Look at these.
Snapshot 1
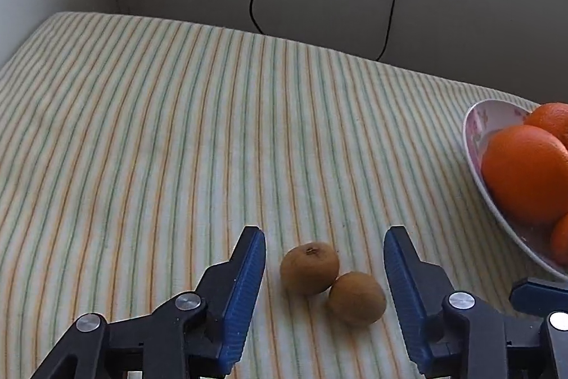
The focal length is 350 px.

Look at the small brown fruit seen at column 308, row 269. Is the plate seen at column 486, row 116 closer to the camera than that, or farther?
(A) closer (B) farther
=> (B) farther
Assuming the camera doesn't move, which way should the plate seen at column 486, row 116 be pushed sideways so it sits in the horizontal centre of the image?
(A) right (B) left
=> (B) left
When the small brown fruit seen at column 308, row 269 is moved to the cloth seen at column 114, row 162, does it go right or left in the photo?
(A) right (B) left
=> (B) left
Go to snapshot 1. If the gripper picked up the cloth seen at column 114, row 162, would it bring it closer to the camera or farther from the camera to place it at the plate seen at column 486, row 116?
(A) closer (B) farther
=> (B) farther
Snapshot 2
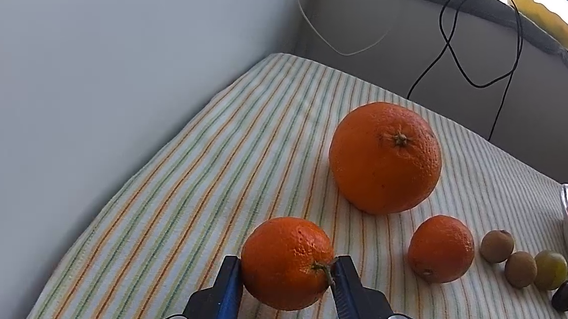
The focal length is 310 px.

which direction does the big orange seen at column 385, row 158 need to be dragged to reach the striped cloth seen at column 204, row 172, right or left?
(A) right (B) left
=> (B) left
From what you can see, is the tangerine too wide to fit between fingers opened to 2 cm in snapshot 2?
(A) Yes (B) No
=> (A) Yes
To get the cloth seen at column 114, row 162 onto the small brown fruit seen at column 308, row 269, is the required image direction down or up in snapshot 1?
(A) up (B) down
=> (B) down
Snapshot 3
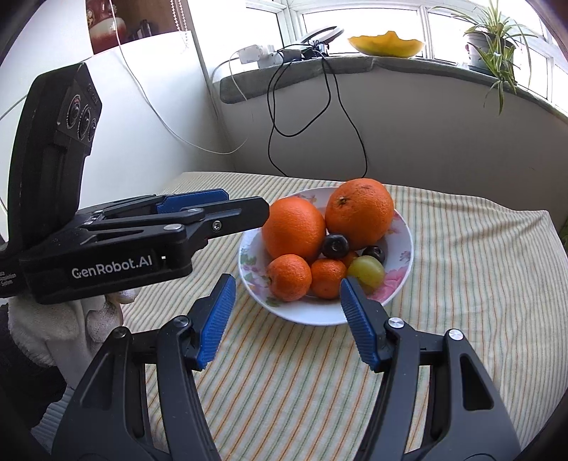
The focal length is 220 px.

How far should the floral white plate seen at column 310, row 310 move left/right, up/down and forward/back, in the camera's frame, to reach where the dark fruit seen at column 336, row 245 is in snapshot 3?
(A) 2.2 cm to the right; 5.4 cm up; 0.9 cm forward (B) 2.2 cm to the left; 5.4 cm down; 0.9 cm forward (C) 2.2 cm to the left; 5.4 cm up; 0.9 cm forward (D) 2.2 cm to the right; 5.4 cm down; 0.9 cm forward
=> (A) 2.2 cm to the right; 5.4 cm up; 0.9 cm forward
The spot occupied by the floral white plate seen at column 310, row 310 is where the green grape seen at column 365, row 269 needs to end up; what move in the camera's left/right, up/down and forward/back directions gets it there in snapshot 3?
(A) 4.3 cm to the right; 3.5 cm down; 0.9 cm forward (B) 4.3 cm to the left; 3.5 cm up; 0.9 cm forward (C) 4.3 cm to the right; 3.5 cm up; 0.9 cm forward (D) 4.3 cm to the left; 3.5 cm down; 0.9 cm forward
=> (D) 4.3 cm to the left; 3.5 cm down; 0.9 cm forward
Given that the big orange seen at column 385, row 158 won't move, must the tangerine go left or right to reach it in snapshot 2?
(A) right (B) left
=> (A) right
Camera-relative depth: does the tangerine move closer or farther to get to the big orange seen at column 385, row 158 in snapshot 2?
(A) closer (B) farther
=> (B) farther
